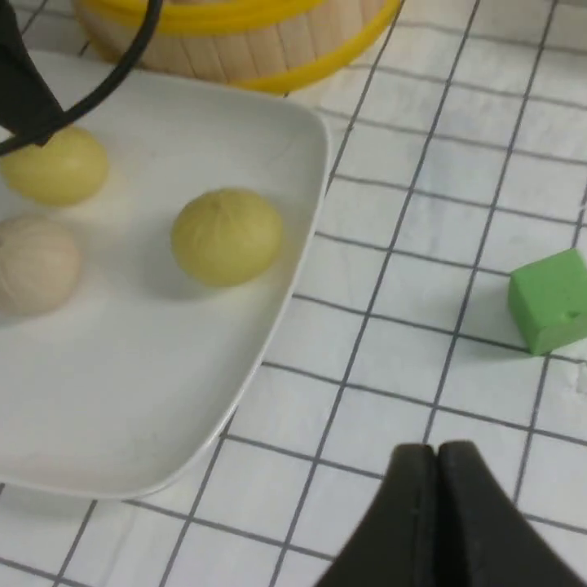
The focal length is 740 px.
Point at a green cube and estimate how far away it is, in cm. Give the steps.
Pixel: (555, 300)
Endpoints: (539, 260), (572, 342)
Apparent span = sqrt((572 - 539)**2 + (342 - 260)**2) = 88 px
Real span ~ 4.4 cm
Distance = focal length * real span / apparent span = 740 * 4.4 / 88 = 37.0 cm
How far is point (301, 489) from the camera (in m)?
0.352
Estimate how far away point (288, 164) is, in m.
0.424
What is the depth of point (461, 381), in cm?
37.1
